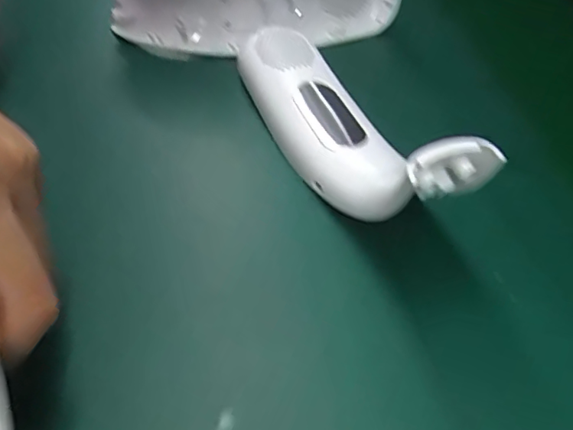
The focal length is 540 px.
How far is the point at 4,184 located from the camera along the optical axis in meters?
0.18

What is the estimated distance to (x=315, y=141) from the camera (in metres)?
0.28

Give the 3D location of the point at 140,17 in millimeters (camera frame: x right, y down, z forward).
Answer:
(-96, -131, 362)

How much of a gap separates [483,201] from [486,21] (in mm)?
337

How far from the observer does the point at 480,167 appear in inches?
8.01

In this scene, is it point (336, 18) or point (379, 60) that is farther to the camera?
point (379, 60)

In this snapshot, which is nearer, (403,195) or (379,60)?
(403,195)

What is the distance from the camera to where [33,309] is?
17.4 cm

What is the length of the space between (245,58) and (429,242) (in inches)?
6.53

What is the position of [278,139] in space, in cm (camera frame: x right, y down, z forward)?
(-0.4, -4.2, 29.6)

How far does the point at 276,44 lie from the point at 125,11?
0.10 meters

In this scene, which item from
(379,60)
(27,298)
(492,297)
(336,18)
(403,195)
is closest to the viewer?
(27,298)

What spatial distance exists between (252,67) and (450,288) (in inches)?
6.91

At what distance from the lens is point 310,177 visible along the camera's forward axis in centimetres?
27.1

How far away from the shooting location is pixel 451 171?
0.20m

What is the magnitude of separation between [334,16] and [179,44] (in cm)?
11.2

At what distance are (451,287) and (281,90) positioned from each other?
146 millimetres

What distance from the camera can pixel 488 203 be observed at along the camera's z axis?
25.7cm

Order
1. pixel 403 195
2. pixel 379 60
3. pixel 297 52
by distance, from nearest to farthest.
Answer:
pixel 403 195 < pixel 297 52 < pixel 379 60

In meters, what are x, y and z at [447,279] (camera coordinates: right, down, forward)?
(0.076, 0.030, 0.246)

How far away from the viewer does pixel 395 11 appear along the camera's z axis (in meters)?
0.40

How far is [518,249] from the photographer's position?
0.24m

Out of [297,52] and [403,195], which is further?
[297,52]
